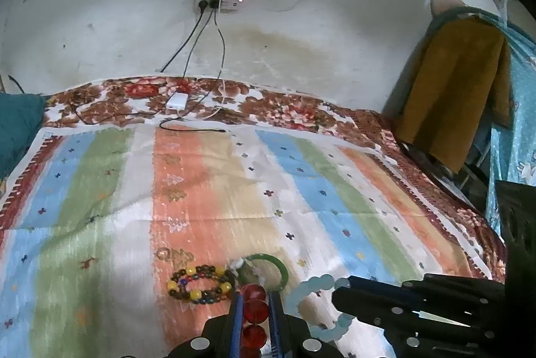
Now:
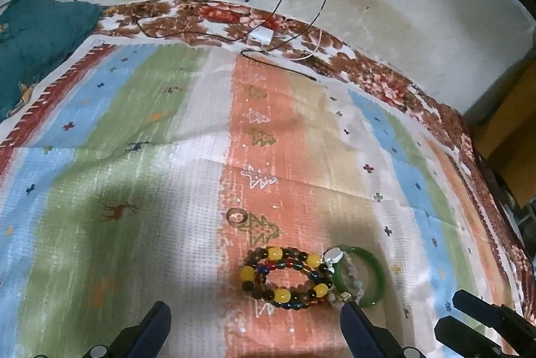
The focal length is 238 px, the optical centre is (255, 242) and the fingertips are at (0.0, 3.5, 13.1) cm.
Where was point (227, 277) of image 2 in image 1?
[160, 290]
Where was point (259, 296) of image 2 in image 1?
[181, 298]
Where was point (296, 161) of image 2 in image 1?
[204, 205]
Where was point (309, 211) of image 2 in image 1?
[216, 238]
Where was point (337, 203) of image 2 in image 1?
[239, 227]
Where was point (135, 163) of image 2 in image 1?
[92, 231]
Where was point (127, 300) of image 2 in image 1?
[100, 318]
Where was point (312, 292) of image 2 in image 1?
[218, 290]
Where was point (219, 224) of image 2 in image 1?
[152, 260]
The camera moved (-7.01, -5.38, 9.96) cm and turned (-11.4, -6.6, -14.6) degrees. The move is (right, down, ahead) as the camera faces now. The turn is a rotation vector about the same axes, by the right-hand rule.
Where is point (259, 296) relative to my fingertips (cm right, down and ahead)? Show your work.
Same point in image 1: (181, 298)
Lens distortion: small
Corrected for the turn = (181, 298) rotated by (11.4, 6.6, 14.6) degrees = (206, 233)
Disparity in y = 233 - 296 = -63 px
Pixels from centre = 233 - 242 = -9 px
Depth = (focal length * move down - pixels from centre * move ahead) / disparity = (238 * (-5.38) - (-9) * 9.96) / (-63) = (-1280.44 - (-89.64)) / (-63) = -1190.8 / (-63) = 18.9 cm
Right of the camera = (x - centre x) * depth / focal length = (259 - 255) * 18.9 / 238 = 0.3 cm
Down from the camera = (y - centre y) * depth / focal length = (296 - 242) * 18.9 / 238 = 4.3 cm
From the fingertips = (right, down, depth) - fingertips = (0.3, 4.3, 18.9) - (0.0, 3.5, 13.1) = (0.3, 0.8, 5.8) cm
If I closed now, would that point be between the fingertips? no
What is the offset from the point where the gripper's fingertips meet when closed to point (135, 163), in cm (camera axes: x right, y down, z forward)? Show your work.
Same point in image 1: (92, 231)
Lens distortion: large, but it mostly cancels out here
Corrected for the turn = (92, 231) rotated by (11.4, 6.6, 14.6) degrees = (137, 148)
Disparity in y = 148 - 163 = -15 px
Pixels from centre = 148 - 242 = -94 px
Depth = (focal length * move down - pixels from centre * move ahead) / disparity = (238 * (-5.38) - (-94) * 9.96) / (-15) = (-1280.44 - (-936.24)) / (-15) = -344.2 / (-15) = 22.9 cm
Right of the camera: about -13.2 cm
Down from the camera: about -8.6 cm
From the fingertips = (right, down, depth) - fingertips = (-13.2, -8.6, 22.9) - (0.0, 3.5, 13.1) = (-13.2, -12.1, 9.8) cm
If I closed now, would that point be between the fingertips? no
